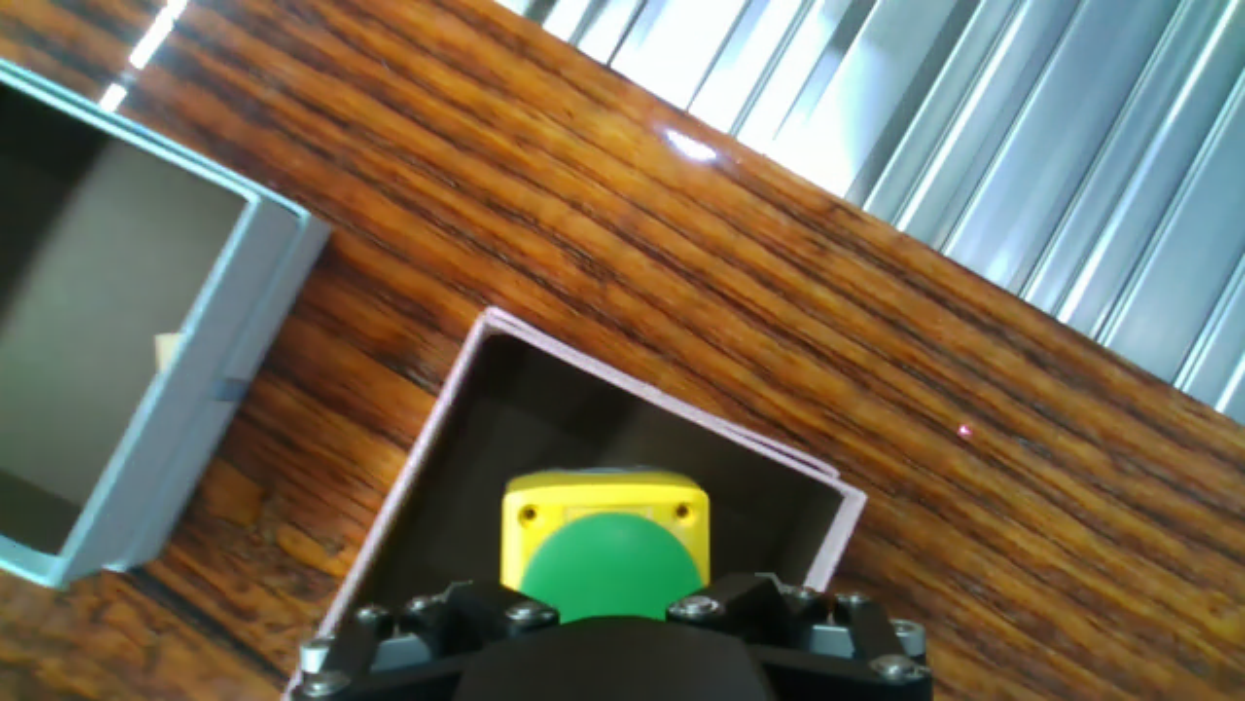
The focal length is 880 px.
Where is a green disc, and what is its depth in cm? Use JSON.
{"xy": [611, 567], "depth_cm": 26.5}
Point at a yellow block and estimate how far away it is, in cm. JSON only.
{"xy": [555, 497], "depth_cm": 29.0}
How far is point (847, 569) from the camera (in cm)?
36.4
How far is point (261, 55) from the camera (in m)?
0.368
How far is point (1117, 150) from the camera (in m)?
0.381
